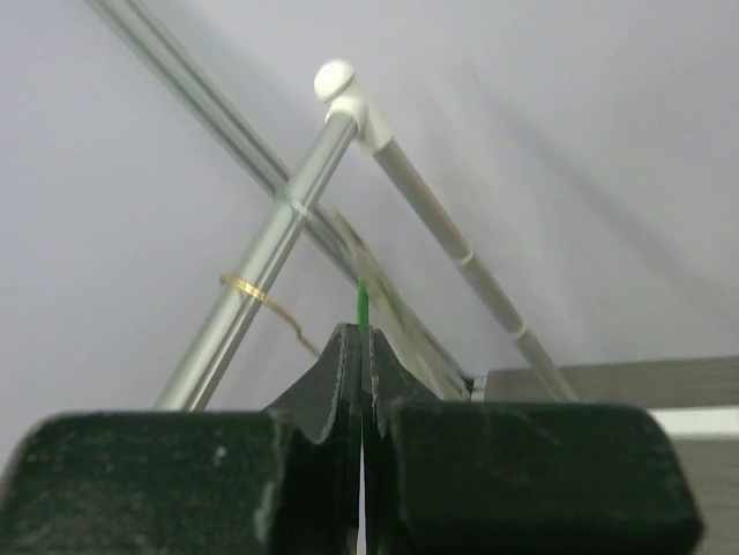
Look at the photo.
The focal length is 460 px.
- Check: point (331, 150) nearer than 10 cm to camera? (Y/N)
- N
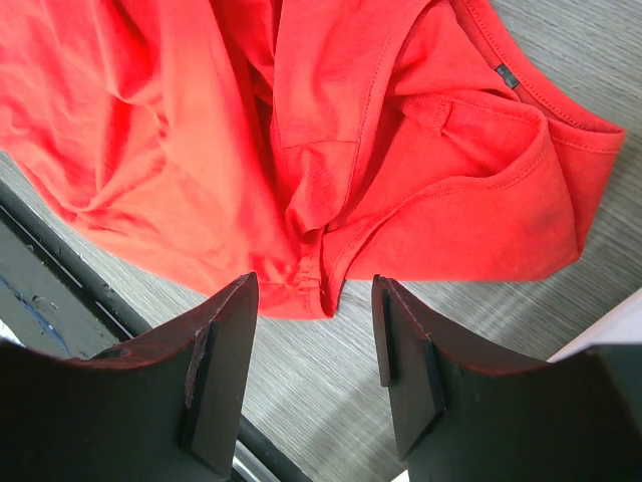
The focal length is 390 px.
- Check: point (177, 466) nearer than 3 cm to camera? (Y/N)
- N
